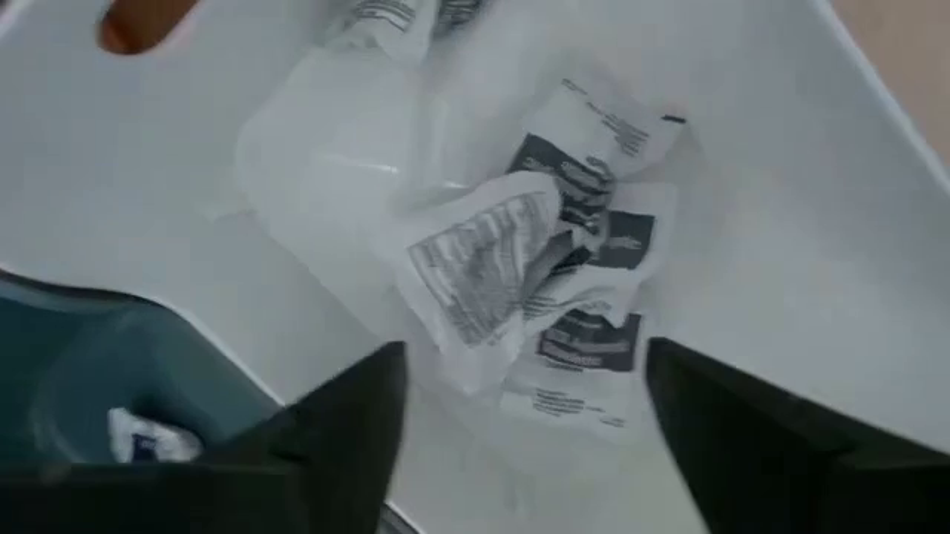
- Where does the white bin @ x=831, y=223 sit, left or right, with respect to the gripper?
- With respect to the fingers, the white bin @ x=831, y=223 is located on the right.
- Would the gripper have to move left or right to meet the teal bin @ x=103, y=387?
- To bring the tool in line with the teal bin @ x=103, y=387, nudge it left.
- how far ahead of the gripper tips is the teal bin @ x=103, y=387 along its axis
- Along the tool axis, the teal bin @ x=103, y=387 sits beyond the tool tip by 65 mm.
- Robot, how far forward along the gripper's axis is the white bin @ x=831, y=223 from your fingertips?
- Depth-wise, along the approach, the white bin @ x=831, y=223 lies in front of the fingers by 51 mm.
